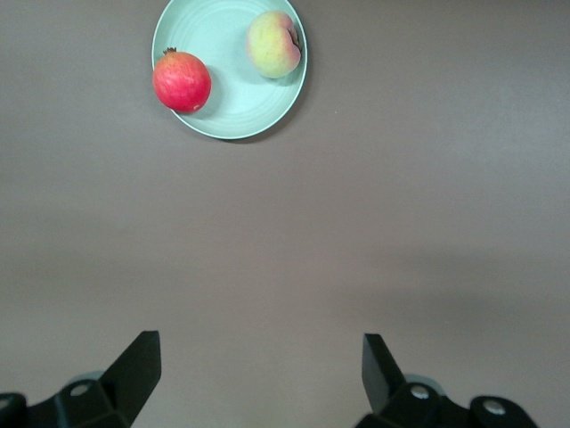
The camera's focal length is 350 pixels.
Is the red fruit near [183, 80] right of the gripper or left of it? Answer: left
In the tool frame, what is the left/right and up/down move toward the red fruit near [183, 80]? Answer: 12.4 cm to the left, then 20.3 cm up
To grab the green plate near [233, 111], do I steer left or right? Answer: left
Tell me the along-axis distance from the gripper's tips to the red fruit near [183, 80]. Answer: roughly 31.7 cm
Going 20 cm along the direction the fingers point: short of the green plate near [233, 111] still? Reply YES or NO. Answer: YES
